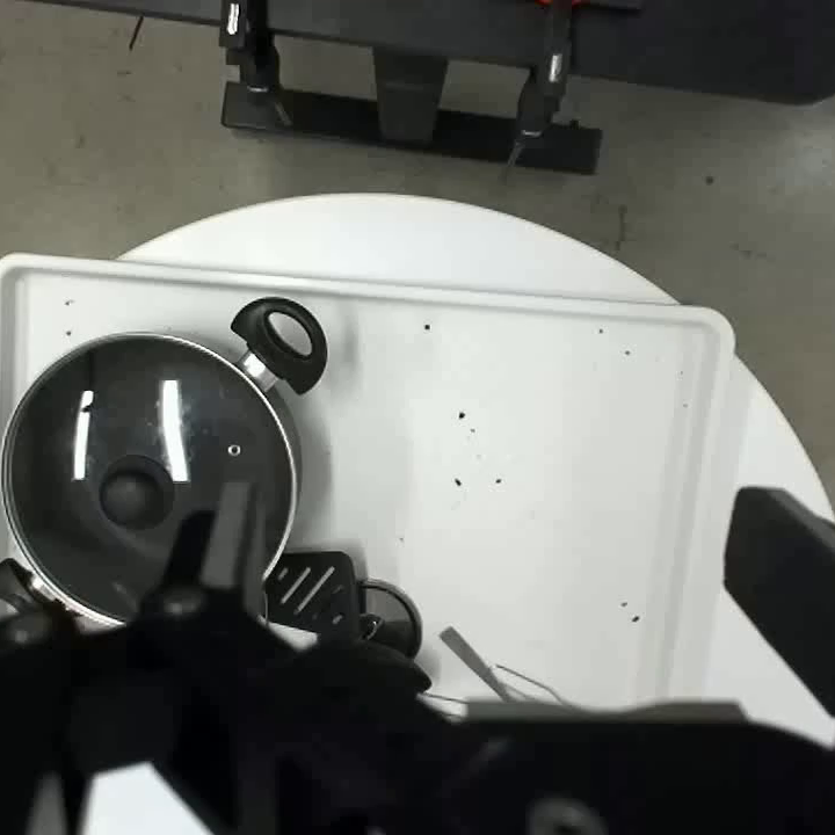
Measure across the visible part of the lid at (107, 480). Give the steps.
True span ≈ 23.7 cm
Edge pixels: (12, 524), (270, 407)
Span in the image = √((270 − 12)² + (524 − 407)²) = 283 px
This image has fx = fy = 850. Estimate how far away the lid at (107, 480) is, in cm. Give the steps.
Distance from the camera = focal length × true span ÷ span in the image = 850 × 23.7 ÷ 283 = 71.2 cm
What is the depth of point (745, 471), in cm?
73.9
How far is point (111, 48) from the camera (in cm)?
151.4
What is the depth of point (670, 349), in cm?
72.6
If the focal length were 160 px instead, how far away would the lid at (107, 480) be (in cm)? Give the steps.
Distance from the camera = focal length × true span ÷ span in the image = 160 × 23.7 ÷ 283 = 13.4 cm
